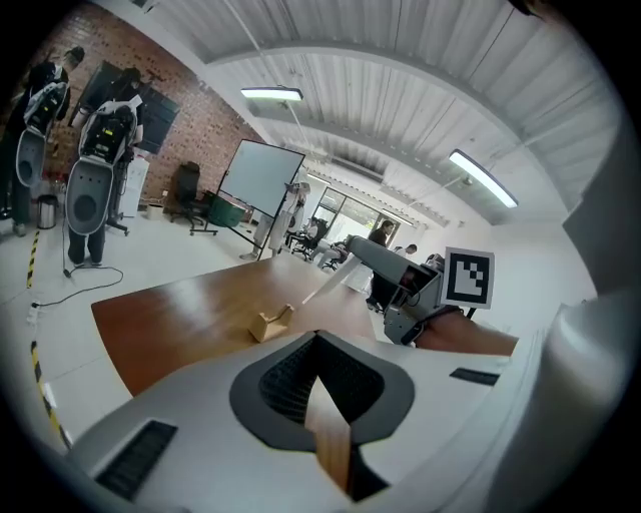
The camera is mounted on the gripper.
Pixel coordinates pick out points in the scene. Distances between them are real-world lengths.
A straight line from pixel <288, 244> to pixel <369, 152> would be 3.0m long.
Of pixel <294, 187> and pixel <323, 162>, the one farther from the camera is pixel <323, 162>.
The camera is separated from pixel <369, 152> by 3.0m.
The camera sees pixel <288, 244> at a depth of 4.0m.
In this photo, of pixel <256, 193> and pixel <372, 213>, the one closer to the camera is pixel <256, 193>.
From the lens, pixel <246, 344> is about 0.3m away.
